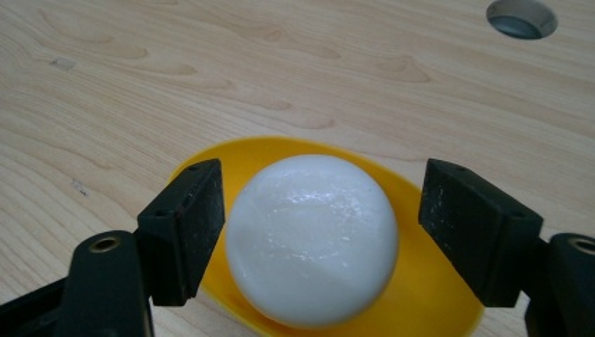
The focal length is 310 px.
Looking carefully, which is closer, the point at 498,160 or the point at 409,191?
the point at 409,191

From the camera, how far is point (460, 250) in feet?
0.26

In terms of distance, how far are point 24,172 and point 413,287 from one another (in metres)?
0.25

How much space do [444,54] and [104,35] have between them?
0.924 feet

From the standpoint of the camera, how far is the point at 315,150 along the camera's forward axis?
0.14 meters

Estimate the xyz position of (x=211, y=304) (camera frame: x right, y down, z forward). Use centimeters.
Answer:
(-4.5, 7.1, 15.9)

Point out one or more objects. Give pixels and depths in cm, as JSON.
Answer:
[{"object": "glossy white ball", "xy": [313, 238], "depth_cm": 10.7}, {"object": "shallow yellow plastic dish", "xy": [428, 295], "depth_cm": 11.1}]

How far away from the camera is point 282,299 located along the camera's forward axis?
0.10 m

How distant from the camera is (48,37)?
268mm

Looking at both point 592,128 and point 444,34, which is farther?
point 444,34

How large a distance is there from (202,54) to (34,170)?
0.472 ft

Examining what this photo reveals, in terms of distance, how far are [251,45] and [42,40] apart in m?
0.19

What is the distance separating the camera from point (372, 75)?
0.728 ft

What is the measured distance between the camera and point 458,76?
8.50 inches

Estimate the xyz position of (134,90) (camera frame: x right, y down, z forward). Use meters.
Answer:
(-0.124, -0.059, 0.232)

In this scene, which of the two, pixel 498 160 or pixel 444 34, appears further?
pixel 444 34

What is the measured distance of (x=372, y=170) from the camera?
0.419ft

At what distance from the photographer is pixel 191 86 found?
0.23 m
